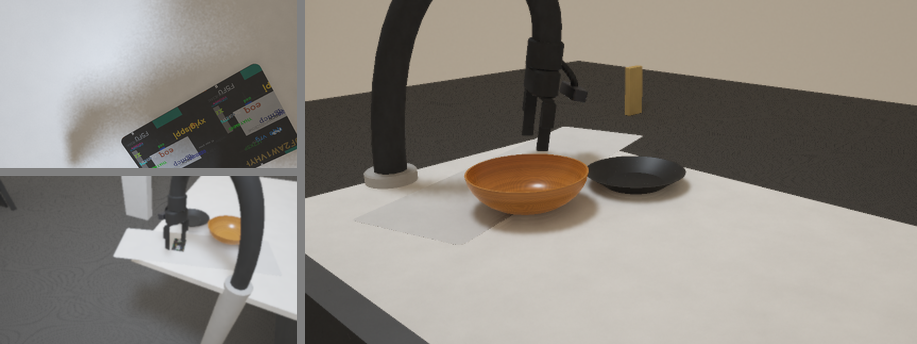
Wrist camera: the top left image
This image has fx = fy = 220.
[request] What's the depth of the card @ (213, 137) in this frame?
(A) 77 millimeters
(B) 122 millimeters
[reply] B
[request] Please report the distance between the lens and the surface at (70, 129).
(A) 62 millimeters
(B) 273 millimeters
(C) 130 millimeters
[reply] C
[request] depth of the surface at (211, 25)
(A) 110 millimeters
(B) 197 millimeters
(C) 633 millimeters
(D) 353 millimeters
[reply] A
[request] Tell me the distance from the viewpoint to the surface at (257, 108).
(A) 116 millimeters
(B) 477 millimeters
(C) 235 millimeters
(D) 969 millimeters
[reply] A
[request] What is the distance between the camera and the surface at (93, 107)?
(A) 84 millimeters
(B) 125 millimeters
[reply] B
